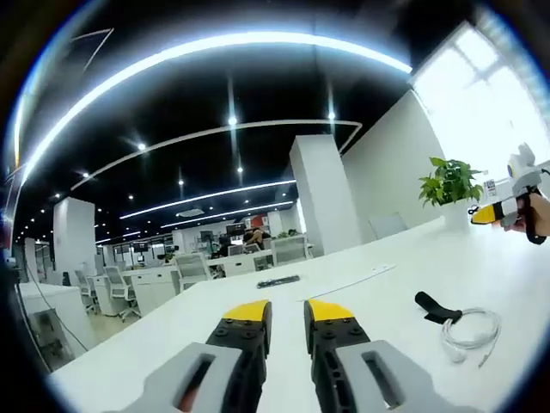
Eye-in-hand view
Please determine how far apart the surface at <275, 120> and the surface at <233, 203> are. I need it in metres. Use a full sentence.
The estimated distance from the surface at <233, 203> to the surface at <275, 120> is 3.01 metres.
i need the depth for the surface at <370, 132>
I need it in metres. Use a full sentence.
The surface at <370, 132> sits 2.86 metres from the camera.
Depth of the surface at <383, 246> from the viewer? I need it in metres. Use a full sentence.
The camera sees the surface at <383, 246> at a depth of 0.79 metres.
